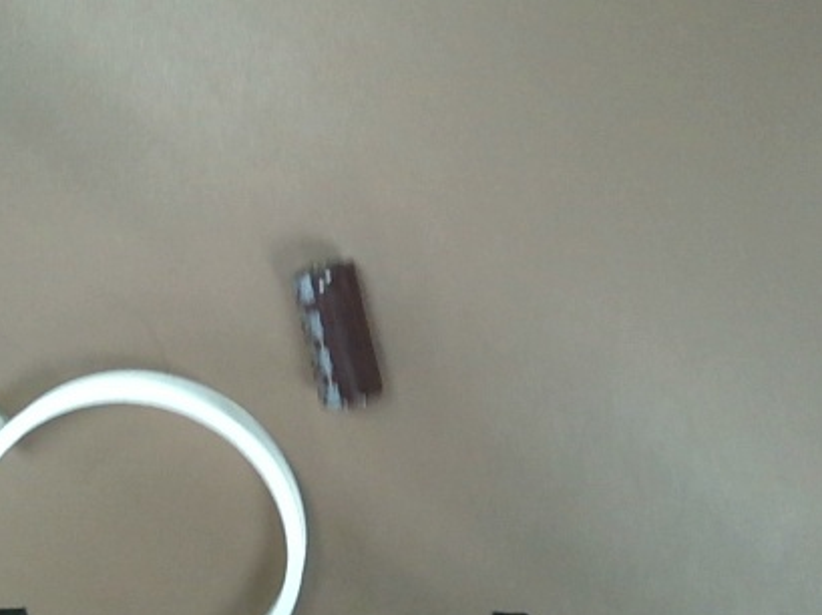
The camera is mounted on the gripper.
<question>Along its longest axis, how long is the dark electrolytic capacitor in centimetres? Roughly is fine.</question>
<answer>It's about 6 centimetres long.</answer>
<question>Ignore everything else; how wide is the dark electrolytic capacitor in centimetres? Roughly is fine.</question>
<answer>Approximately 3 centimetres.</answer>
